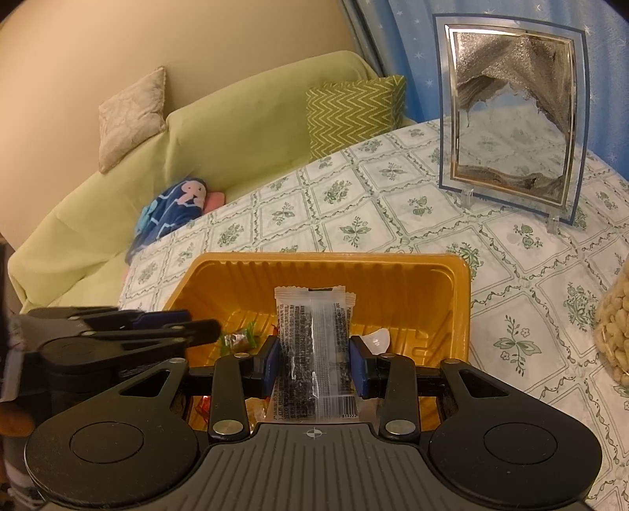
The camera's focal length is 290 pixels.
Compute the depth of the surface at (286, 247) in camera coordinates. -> about 37.1 cm
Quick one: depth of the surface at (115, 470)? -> about 3.6 cm
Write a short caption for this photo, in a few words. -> Gripper holding a small clear packet
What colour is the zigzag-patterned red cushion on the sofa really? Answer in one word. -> Green
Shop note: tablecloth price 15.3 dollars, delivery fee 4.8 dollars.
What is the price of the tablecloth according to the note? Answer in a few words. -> 15.3 dollars
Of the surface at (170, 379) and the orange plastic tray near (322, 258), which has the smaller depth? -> the surface at (170, 379)
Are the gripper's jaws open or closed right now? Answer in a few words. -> Partly open, around a packet
